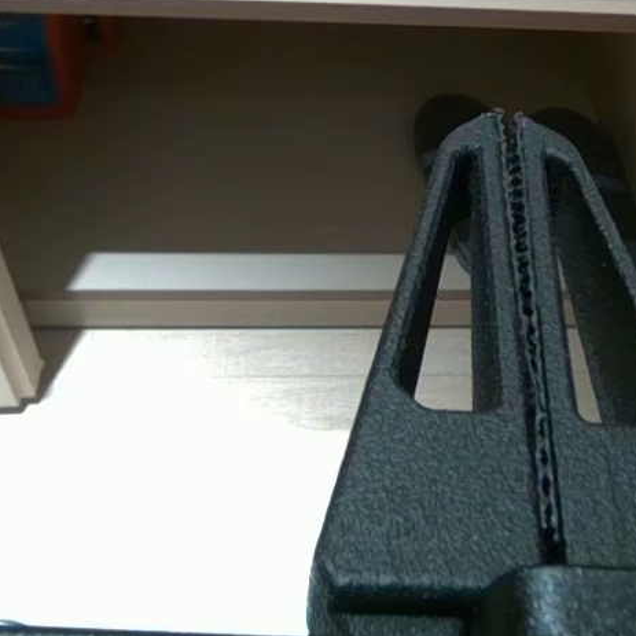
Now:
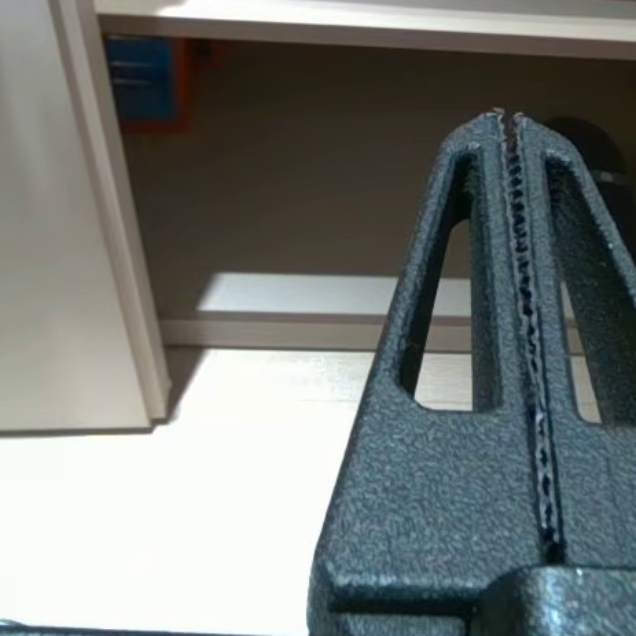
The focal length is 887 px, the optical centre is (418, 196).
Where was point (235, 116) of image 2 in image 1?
[121, 100]
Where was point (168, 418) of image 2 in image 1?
[39, 397]
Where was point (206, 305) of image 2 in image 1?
[77, 285]
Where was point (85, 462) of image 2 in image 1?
out of view
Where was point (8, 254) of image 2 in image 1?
out of view
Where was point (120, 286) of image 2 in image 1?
out of view
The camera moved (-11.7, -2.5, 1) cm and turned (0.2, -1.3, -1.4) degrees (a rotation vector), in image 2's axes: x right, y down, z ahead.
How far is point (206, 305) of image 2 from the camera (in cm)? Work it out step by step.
Same point in image 1: (77, 285)
Lens distortion: small
With the camera's turn undone = (77, 285) rotated by (-0.2, 1.3, 1.4) degrees = (98, 279)
Parallax in x = 98 − 206 = -108 px
Pixels from centre = 98 − 418 = -320 px
Depth = (focal length × move right − pixels from centre × move ahead) ÷ parallax = (887 × (-11.7) − (-320) × 1) ÷ (-108) = (-10377.9 − (-320)) ÷ (-108) = -10057.9 ÷ (-108) = 93.1 cm
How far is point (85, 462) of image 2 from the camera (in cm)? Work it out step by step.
Same point in image 1: out of view, so can't triangulate
Depth by eye ≈ 84.7 cm
